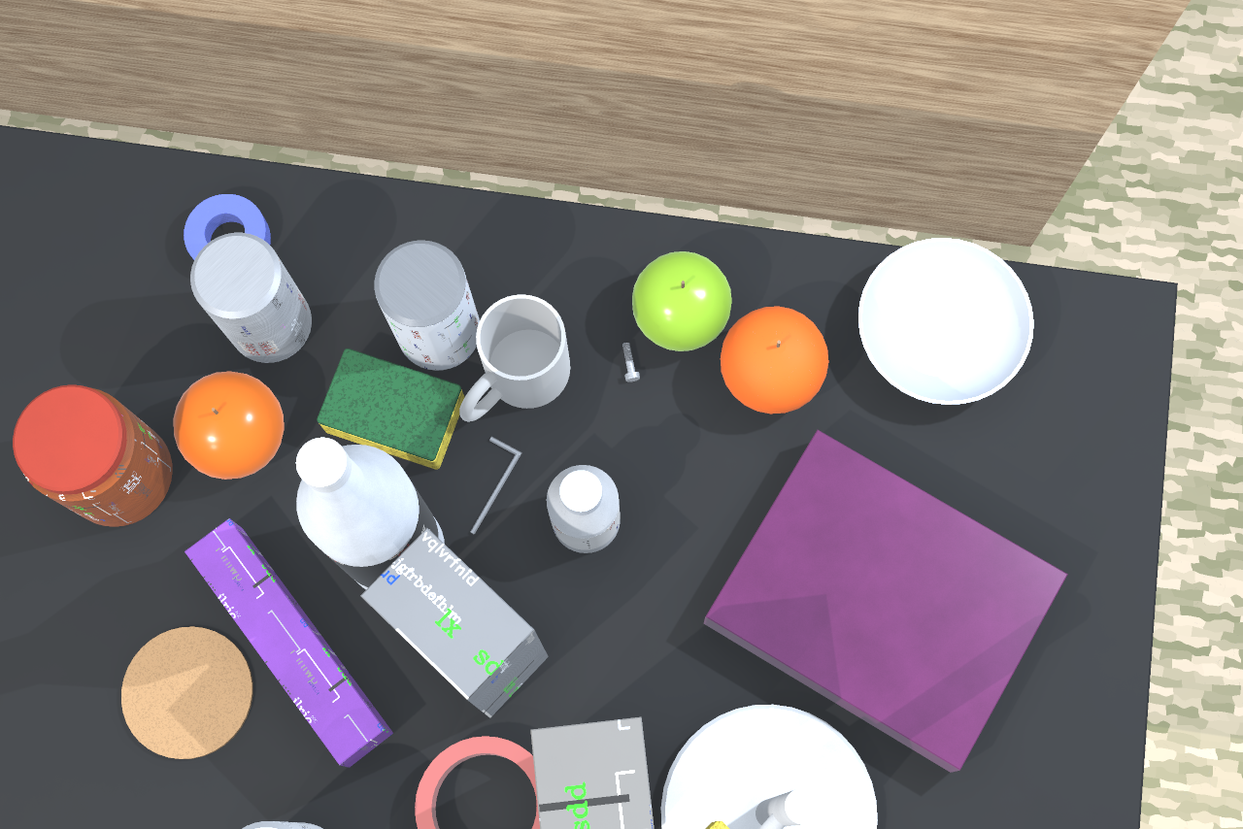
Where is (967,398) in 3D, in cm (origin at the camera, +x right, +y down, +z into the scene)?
(26.2, -1.2, 126.2)

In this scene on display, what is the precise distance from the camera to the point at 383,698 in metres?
1.247

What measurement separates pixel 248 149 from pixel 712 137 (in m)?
0.611

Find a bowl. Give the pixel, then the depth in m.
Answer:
(946, 320), 1.310 m

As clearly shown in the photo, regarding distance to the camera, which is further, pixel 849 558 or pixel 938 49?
pixel 938 49

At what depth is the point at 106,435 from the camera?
117.2cm

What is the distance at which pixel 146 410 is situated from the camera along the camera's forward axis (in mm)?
1305

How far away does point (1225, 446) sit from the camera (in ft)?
6.486

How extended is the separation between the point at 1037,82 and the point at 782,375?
573 mm

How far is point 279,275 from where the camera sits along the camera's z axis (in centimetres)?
120.5

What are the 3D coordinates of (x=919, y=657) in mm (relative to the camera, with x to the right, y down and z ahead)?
(216, 176, 1209)

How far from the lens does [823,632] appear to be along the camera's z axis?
1.214 m

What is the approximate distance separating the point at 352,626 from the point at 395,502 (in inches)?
8.64

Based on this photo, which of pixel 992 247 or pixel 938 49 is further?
pixel 992 247

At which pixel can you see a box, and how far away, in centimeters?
(886, 601), 121.9 centimeters

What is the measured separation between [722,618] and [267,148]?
3.681 ft

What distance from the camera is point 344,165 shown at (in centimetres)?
208.1

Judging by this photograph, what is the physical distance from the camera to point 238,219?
1.333 m

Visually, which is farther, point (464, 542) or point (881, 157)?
point (881, 157)
